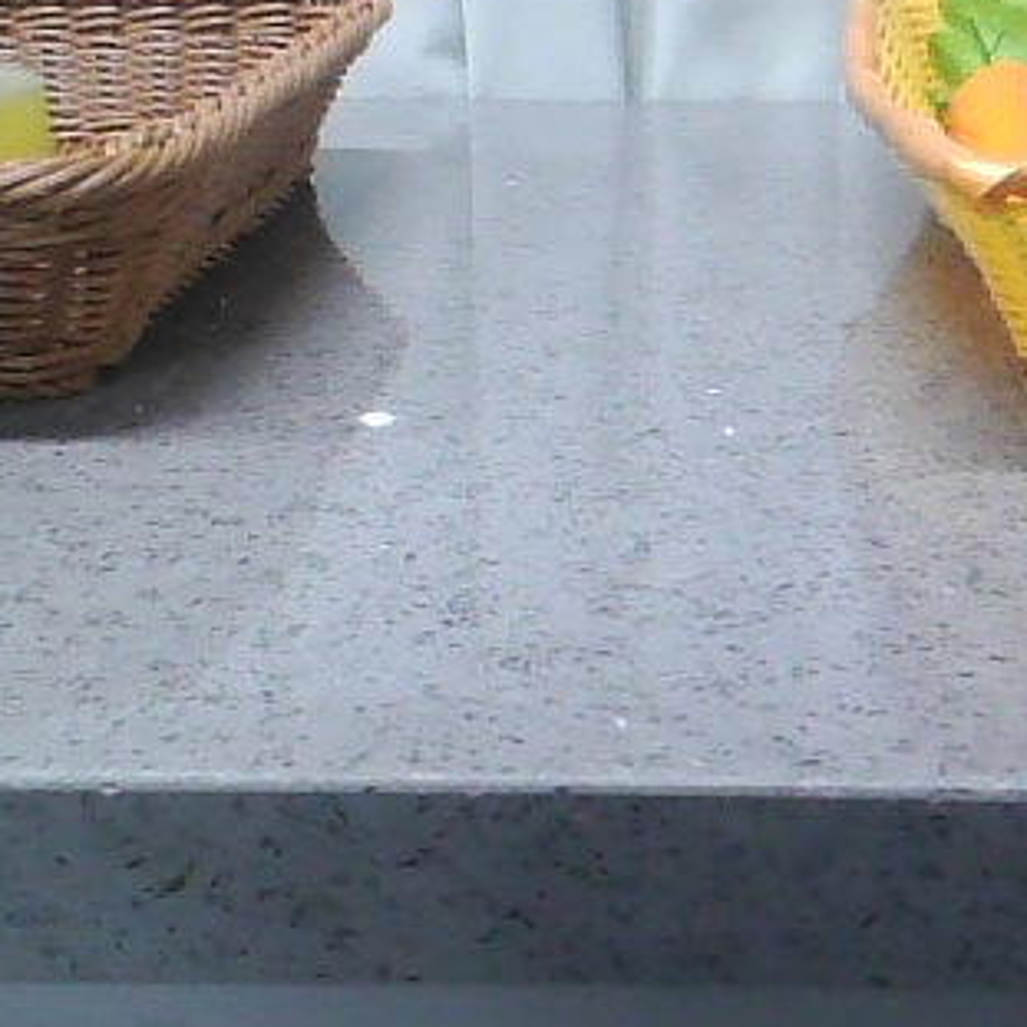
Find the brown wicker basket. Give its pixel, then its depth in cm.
(176, 107), 65.7 cm
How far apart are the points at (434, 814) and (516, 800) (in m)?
0.013
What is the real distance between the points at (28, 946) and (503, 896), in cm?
7.9
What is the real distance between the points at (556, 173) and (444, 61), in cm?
8.0
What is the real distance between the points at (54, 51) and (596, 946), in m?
0.534
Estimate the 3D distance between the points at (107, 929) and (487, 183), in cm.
64.5
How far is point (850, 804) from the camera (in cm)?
25.1
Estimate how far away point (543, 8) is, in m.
0.815
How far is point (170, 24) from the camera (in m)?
0.657
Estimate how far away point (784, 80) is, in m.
0.843
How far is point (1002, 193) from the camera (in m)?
0.327
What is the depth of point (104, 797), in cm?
25.4
